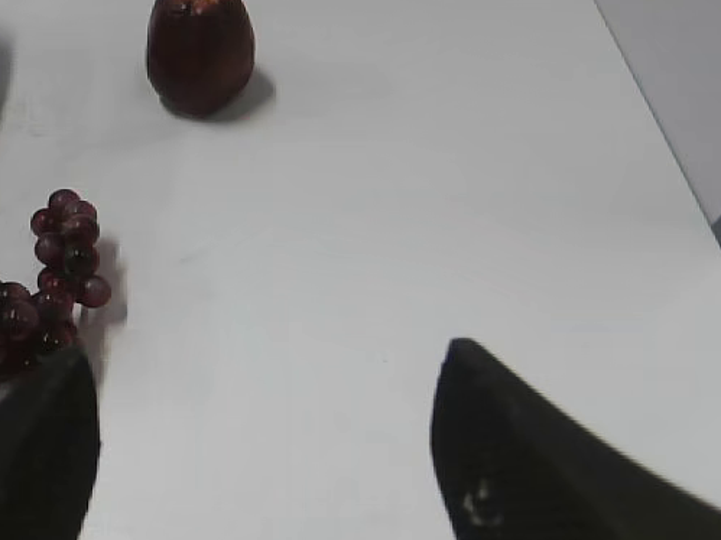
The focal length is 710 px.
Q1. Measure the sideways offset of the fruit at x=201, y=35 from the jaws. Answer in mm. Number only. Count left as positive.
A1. +37

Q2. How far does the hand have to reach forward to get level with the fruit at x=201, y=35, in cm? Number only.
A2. 37.7

